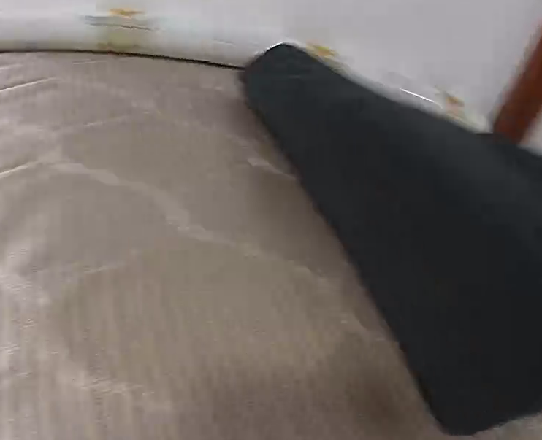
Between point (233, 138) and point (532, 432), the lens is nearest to point (532, 432).
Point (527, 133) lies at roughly 742 millimeters from the camera.
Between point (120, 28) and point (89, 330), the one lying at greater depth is point (120, 28).
